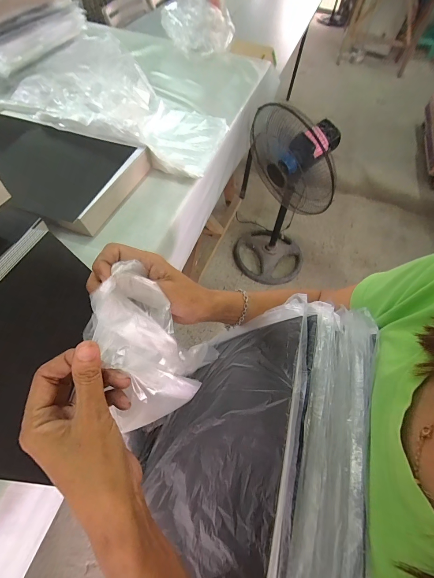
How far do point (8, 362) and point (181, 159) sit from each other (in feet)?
1.80

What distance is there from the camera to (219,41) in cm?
93.3

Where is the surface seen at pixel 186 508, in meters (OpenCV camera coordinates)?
(-0.032, 0.233, 0.290)

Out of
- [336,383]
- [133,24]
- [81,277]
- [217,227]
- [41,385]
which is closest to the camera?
[41,385]

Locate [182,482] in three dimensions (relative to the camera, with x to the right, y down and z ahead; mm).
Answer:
(-40, 229, 322)

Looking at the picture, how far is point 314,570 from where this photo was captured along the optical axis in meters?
0.19

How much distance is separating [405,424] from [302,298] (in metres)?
0.15

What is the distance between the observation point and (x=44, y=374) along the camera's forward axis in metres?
0.21

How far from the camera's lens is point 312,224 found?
1.58 metres

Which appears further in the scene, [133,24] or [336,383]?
[133,24]

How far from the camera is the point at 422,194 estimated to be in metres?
1.61

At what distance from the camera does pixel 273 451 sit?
237 millimetres

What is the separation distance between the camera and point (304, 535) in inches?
7.88

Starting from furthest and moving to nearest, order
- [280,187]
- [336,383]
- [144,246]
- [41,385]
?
[280,187], [144,246], [336,383], [41,385]

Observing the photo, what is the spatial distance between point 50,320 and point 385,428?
398 millimetres

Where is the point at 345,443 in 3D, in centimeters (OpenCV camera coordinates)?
(11.0, 13.3, 23.5)

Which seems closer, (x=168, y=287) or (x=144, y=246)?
(x=168, y=287)

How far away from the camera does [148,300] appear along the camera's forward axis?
0.892 ft

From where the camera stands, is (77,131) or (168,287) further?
(77,131)

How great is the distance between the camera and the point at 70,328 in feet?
1.28

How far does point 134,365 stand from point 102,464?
69 millimetres

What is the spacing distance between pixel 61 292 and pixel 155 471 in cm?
29.0

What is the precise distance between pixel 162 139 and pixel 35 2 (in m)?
0.54
